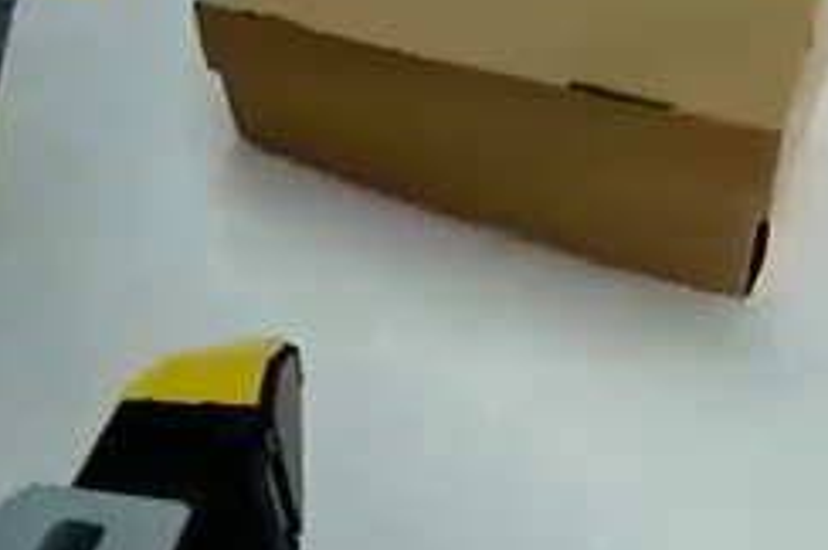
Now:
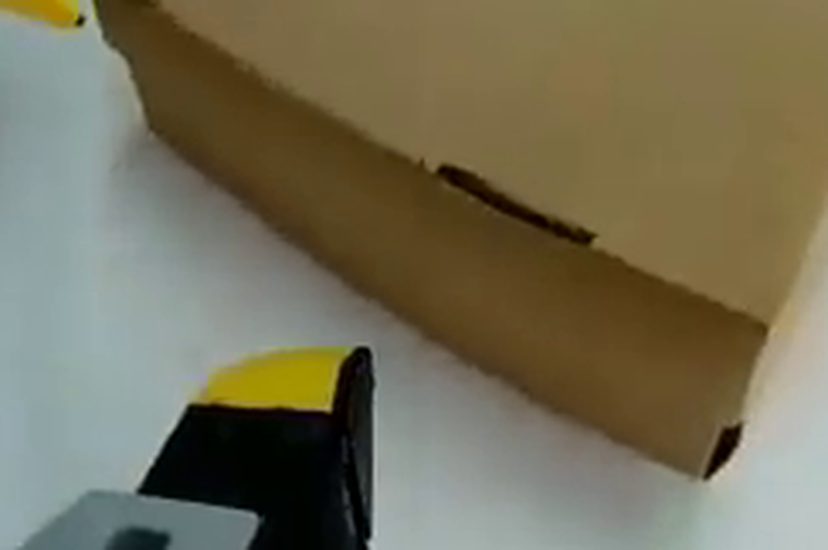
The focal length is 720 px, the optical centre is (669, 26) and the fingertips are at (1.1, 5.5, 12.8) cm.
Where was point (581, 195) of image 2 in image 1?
[649, 86]
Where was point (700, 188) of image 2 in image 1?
[721, 75]
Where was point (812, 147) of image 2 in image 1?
[781, 51]
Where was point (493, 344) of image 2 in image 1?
[562, 227]
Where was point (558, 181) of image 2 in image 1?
[632, 81]
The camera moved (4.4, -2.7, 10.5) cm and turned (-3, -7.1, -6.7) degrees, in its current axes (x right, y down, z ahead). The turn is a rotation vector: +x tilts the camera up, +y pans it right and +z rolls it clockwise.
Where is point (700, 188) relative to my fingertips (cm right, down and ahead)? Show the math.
Match in image 1: (721, 75)
Lens distortion: small
With the camera's turn undone = (721, 75) rotated by (3, 7.1, 6.7) degrees = (808, 49)
Parallax in y = 49 - 188 = -139 px
Pixels from centre = 49 - 26 = 23 px
Depth = (focal length * move down - pixels from centre * move ahead) / parallax = (720 * (-2.7) - 23 * 10.5) / (-139) = (-1944 - 241.5) / (-139) = -2185.5 / (-139) = 15.7 cm
Right of the camera = (x - centre x) * depth / focal length = (700 - 669) * 15.7 / 720 = 0.7 cm
Down from the camera = (y - centre y) * depth / focal length = (188 - 26) * 15.7 / 720 = 3.5 cm
Offset = (right, down, depth) - fingertips = (0.7, 3.5, 15.7) - (1.1, 5.5, 12.8) = (-0.4, -2.0, 2.9) cm
Between the fingers? no
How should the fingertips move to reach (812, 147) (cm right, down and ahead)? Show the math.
Match in image 1: (781, 51)
Lens distortion: small
With the camera's turn undone = (781, 51) rotated by (3, 7.1, 6.7) degrees = (873, 32)
Parallax in y = 32 - 147 = -115 px
Pixels from centre = 32 - 26 = 6 px
Depth = (focal length * move down - pixels from centre * move ahead) / parallax = (720 * (-2.7) - 6 * 10.5) / (-115) = (-1944 - 63) / (-115) = -2007 / (-115) = 17.5 cm
Right of the camera = (x - centre x) * depth / focal length = (812 - 669) * 17.5 / 720 = 3.5 cm
Down from the camera = (y - centre y) * depth / focal length = (147 - 26) * 17.5 / 720 = 2.9 cm
Offset = (right, down, depth) - fingertips = (3.5, 2.9, 17.5) - (1.1, 5.5, 12.8) = (2.4, -2.6, 4.7) cm
Between the fingers? no
